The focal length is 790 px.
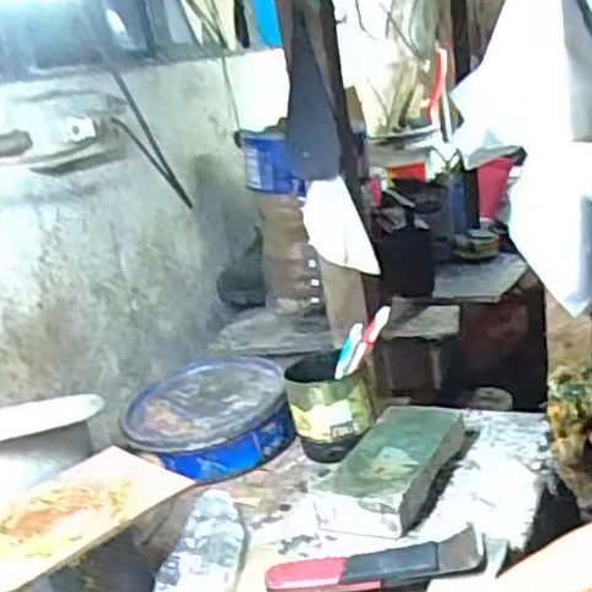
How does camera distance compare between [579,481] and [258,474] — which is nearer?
[579,481]

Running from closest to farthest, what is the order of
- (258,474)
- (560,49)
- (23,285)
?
(560,49) → (258,474) → (23,285)

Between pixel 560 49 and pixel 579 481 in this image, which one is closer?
pixel 560 49

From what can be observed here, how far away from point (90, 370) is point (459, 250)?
2.120 ft

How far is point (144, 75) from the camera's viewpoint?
1212 mm

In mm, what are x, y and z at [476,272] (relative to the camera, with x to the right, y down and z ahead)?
(310, -38, 1351)

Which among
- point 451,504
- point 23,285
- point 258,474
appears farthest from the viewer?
point 23,285

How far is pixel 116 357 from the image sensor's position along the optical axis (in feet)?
3.820

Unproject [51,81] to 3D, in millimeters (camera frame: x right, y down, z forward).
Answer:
(-297, -260, 1143)

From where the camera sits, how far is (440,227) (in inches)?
54.43

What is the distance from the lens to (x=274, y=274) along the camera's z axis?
1.203 meters

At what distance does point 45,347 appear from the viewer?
41.82 inches

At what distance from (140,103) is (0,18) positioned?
0.193 m

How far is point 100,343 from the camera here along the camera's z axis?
3.756ft

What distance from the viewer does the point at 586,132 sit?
62.7 cm

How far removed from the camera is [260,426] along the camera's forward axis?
847mm

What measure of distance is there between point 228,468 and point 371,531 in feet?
0.695

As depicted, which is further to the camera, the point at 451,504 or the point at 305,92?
the point at 305,92

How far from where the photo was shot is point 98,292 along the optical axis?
1147 mm

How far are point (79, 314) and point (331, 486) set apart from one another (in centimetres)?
51.9

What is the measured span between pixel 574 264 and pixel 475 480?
225mm

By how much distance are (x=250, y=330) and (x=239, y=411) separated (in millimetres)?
342

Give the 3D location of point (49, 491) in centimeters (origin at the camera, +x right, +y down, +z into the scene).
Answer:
(-20.4, 16.8, 69.5)
